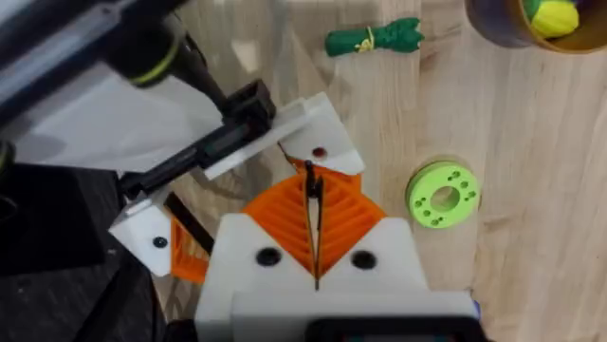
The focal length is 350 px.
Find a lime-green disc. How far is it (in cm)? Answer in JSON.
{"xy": [443, 191], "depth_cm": 45.0}
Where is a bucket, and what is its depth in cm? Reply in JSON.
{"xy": [498, 18], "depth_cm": 32.4}
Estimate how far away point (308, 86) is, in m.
0.39
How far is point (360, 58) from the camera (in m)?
0.38
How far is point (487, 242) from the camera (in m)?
0.49
